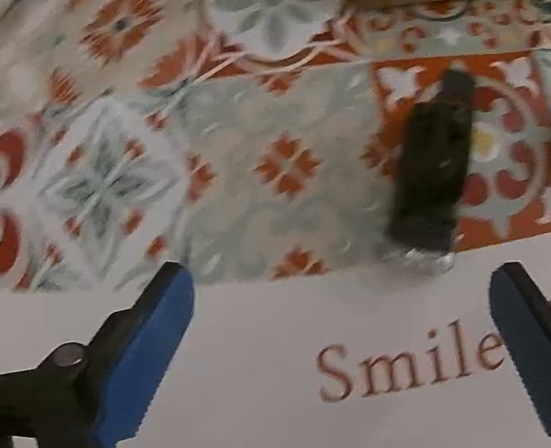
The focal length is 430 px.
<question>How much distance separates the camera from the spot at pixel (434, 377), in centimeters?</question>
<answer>17cm</answer>
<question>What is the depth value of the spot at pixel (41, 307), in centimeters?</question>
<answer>20cm</answer>
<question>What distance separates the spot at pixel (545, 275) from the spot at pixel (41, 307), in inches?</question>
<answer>10in</answer>
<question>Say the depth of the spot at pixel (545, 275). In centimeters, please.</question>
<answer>17cm</answer>
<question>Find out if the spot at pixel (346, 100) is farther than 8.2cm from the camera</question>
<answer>Yep</answer>
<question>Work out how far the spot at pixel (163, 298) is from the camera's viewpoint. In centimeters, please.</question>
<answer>11cm</answer>
